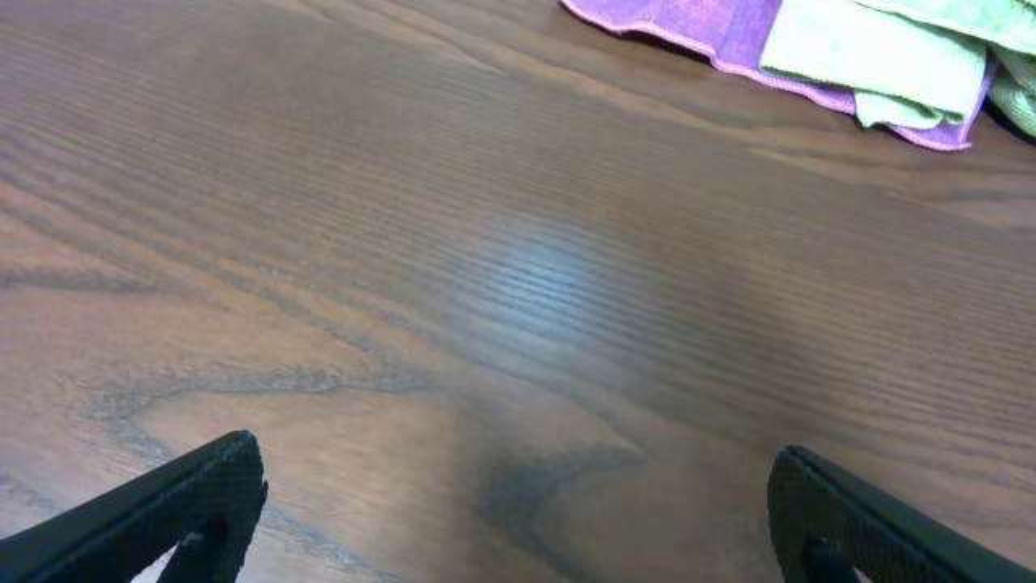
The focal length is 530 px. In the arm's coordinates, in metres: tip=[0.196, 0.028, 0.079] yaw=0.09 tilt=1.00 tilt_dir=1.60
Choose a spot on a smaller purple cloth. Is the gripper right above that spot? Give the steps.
Smaller purple cloth: at (721, 26)
Where the gripper would land: (487, 544)
Gap right in the picture ~ 0.125 m
Gap up in the picture ~ 0.270 m
Picture right, in the arm's axes = (cos(yaw), sin(yaw)) = (cos(0.09), sin(0.09)) = (0.996, 0.090)
Picture up, in the arm's axes = (-sin(yaw), cos(yaw)) = (-0.090, 0.996)
Move = gap right * picture right + gap up * picture up = 0.125 * (0.996, 0.090) + 0.270 * (-0.090, 0.996) = (0.100, 0.280) m
Target = tip + move = (0.196, 0.028) + (0.100, 0.280) = (0.296, 0.308) m
Distance to move = sqrt(0.100**2 + 0.280**2) = 0.297 m
Lined up (within 0.02 m)? 0.297 >= 0.02, so no
